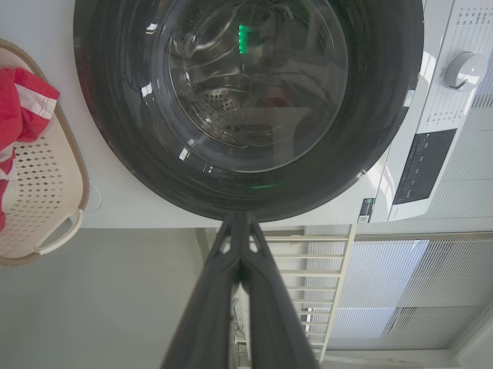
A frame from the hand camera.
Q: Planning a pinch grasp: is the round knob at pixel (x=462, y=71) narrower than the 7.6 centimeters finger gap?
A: Yes.
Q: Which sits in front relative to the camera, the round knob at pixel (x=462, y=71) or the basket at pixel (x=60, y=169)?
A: The round knob.
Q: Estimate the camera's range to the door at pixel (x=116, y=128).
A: About 39.9 centimeters.
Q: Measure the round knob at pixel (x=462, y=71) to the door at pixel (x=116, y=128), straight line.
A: About 54.8 centimeters.
